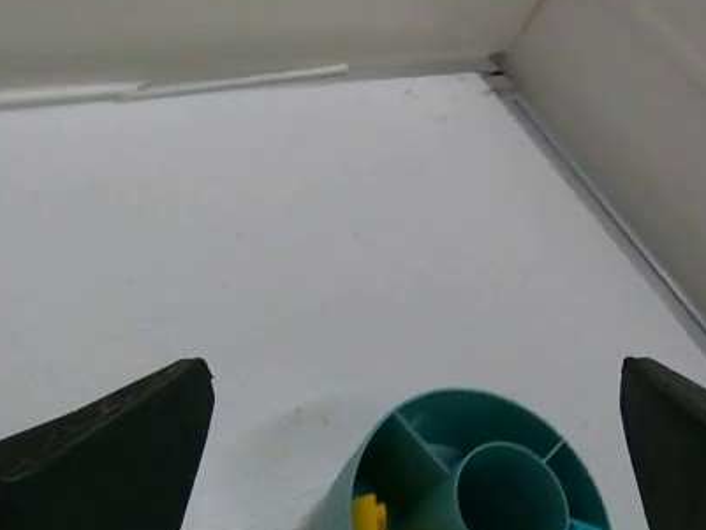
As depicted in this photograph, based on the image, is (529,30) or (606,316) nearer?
(606,316)

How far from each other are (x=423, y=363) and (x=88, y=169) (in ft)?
0.898

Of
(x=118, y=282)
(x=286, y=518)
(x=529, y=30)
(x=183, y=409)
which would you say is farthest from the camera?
(x=529, y=30)

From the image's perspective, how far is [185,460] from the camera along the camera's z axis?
140 mm

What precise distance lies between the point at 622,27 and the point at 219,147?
1.439ft

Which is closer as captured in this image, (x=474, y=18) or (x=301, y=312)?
(x=301, y=312)

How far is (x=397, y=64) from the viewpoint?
0.735 m

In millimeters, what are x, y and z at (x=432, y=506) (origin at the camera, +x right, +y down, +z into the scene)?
(38, 117, 327)

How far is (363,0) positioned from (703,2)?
322 millimetres

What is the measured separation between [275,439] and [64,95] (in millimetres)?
311

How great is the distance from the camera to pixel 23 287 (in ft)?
1.450

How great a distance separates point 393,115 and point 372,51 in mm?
95

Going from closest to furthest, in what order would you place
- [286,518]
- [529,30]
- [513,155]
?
1. [286,518]
2. [513,155]
3. [529,30]

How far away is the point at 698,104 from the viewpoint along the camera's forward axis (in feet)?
2.134

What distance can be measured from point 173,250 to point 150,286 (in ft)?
0.111

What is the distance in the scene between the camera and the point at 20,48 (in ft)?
1.778

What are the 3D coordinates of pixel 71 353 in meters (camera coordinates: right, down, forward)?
(-0.164, 0.052, 0.425)

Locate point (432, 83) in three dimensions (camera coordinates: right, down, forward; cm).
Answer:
(8.3, -18.8, 72.1)

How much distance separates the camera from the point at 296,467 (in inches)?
16.56

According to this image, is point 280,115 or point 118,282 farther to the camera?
point 280,115

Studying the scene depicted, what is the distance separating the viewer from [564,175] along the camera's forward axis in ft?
2.305

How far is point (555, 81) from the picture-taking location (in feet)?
2.592

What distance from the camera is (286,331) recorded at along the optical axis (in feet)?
1.569
